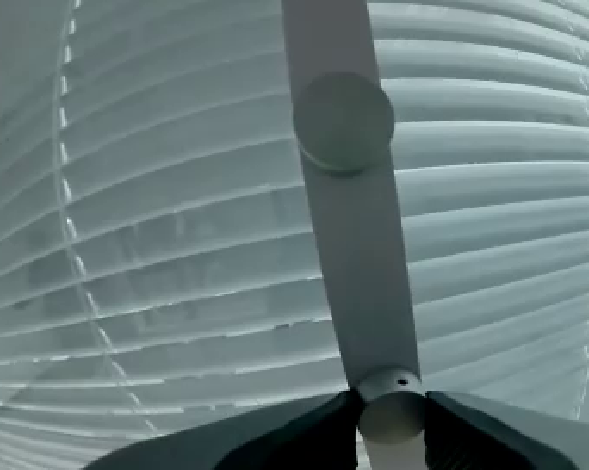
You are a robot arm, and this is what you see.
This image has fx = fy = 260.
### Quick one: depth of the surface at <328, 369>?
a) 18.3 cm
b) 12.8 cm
b

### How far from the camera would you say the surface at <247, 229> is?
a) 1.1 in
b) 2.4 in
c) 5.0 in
c

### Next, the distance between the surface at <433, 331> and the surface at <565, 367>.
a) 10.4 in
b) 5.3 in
b

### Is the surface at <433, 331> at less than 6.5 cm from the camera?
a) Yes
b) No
b

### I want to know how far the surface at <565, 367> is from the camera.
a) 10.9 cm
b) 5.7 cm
a

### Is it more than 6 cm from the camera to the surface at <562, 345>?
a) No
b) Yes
b

